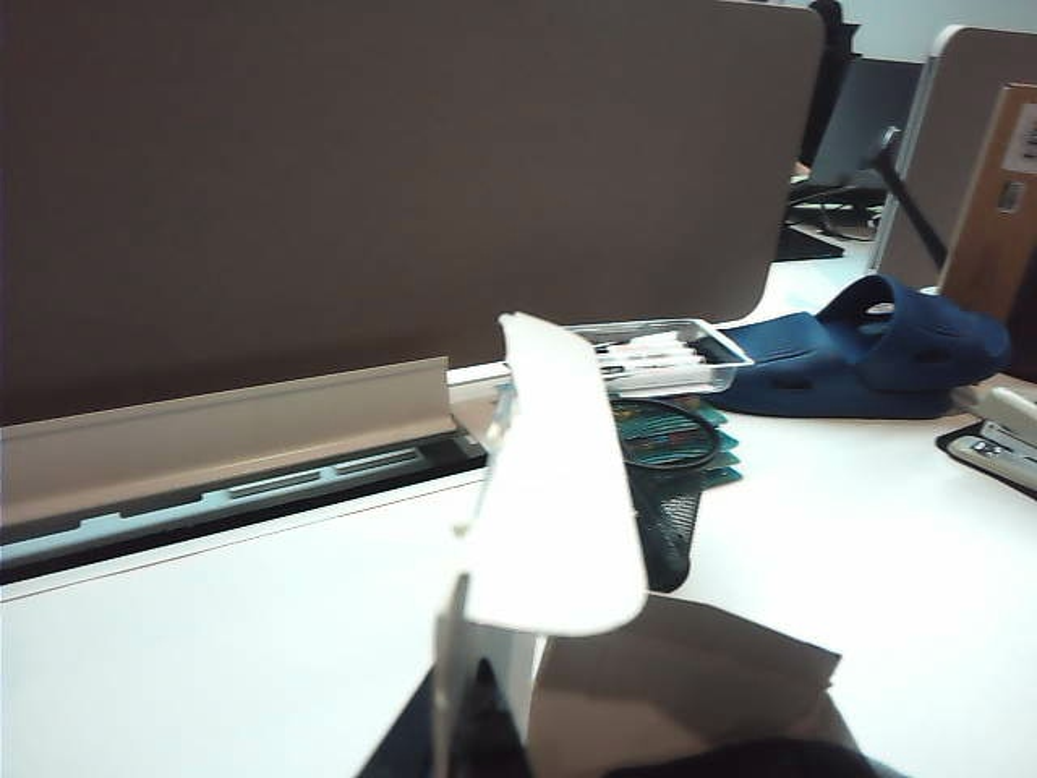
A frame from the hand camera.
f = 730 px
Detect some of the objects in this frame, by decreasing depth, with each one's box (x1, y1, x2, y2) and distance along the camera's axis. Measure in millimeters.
black monitor: [809, 58, 922, 190], 1177 mm
gray divider panel: [875, 28, 1037, 287], 876 mm
brown cardboard box: [941, 84, 1037, 321], 742 mm
blue rubber clog: [710, 276, 1011, 418], 673 mm
clear plastic tray: [567, 319, 752, 397], 616 mm
gray divider panel: [2, 0, 820, 425], 517 mm

